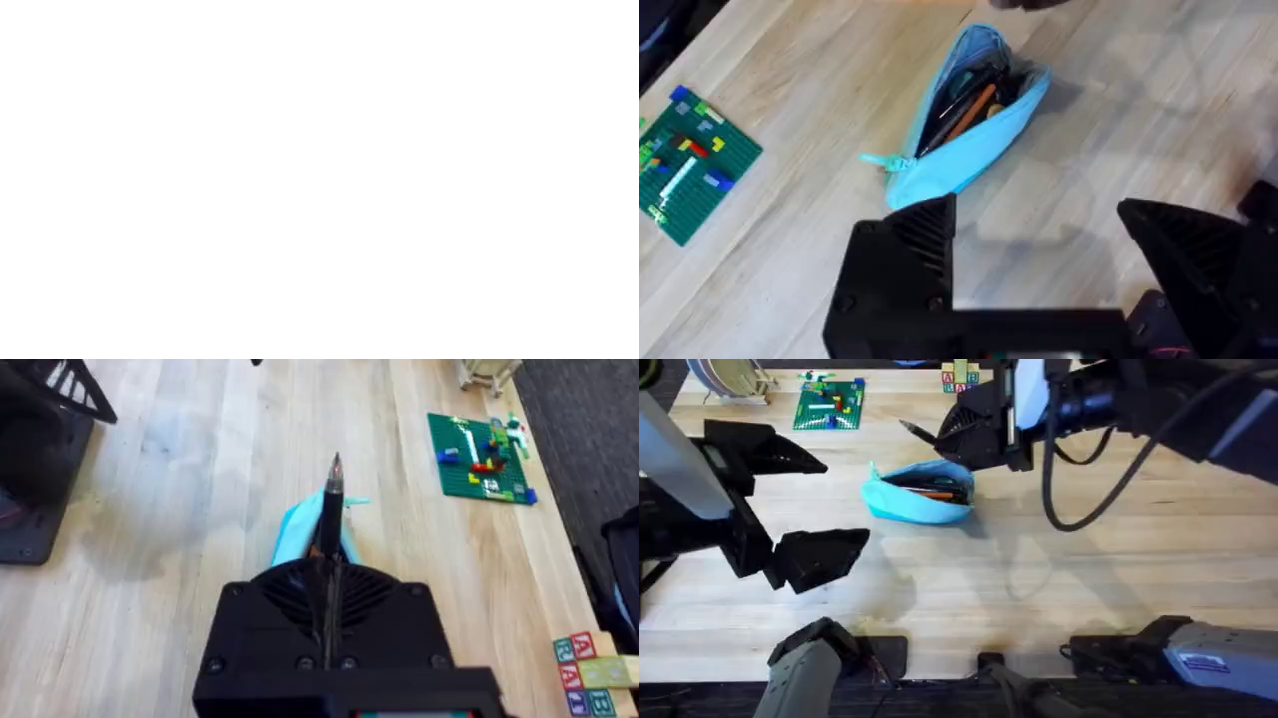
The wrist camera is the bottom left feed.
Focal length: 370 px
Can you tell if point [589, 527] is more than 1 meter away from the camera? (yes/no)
Yes
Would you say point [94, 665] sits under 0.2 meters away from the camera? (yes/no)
No
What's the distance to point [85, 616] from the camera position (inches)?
14.3 inches
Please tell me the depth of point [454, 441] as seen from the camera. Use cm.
60.7 centimeters
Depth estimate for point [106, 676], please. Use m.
0.346 meters
